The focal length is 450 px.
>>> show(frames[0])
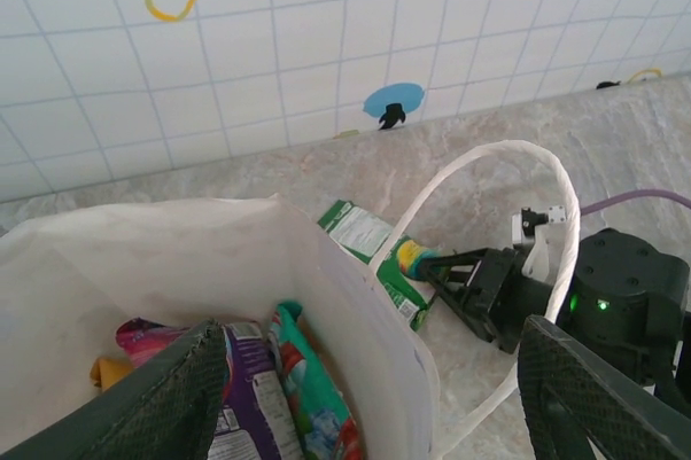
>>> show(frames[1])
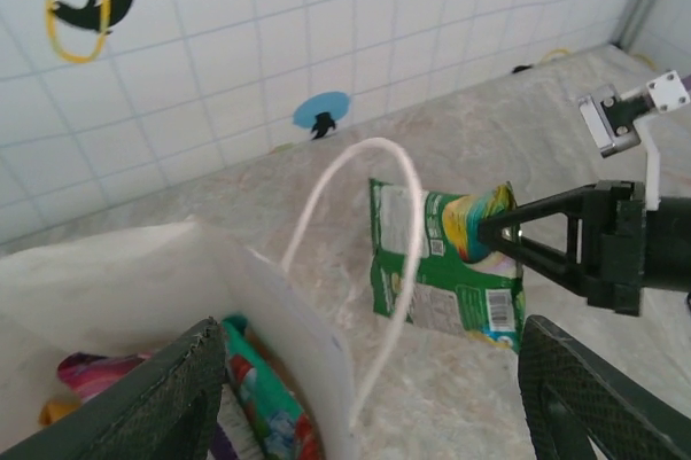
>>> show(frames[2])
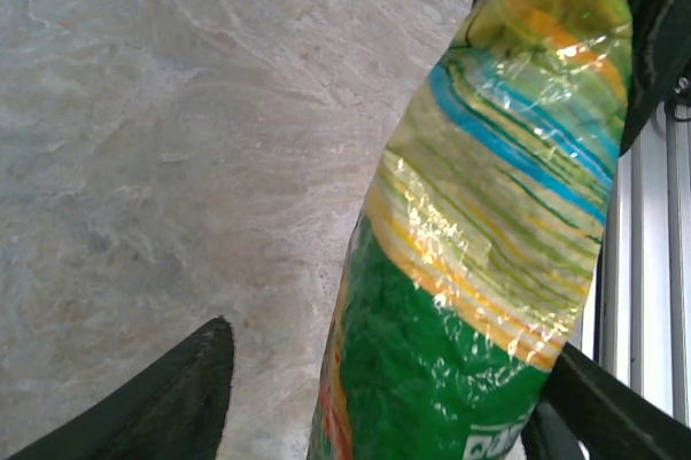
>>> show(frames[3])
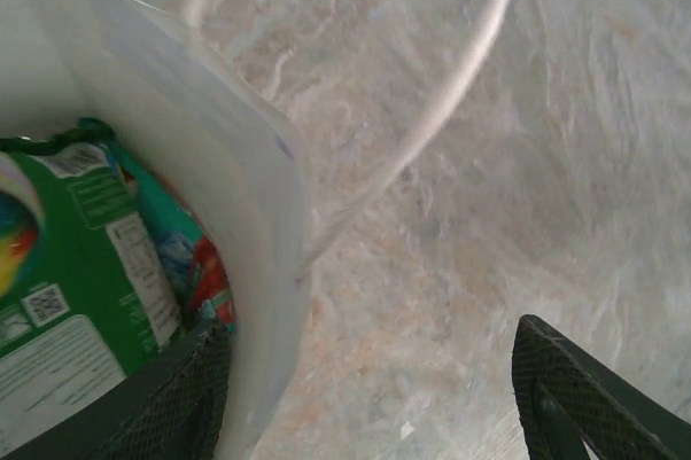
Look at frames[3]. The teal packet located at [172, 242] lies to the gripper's left.
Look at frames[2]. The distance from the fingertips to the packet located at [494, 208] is 2 inches.
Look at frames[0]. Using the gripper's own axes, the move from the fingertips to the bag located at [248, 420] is 3 inches left, 7 inches down and 4 inches forward.
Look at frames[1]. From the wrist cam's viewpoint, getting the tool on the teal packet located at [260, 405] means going down.
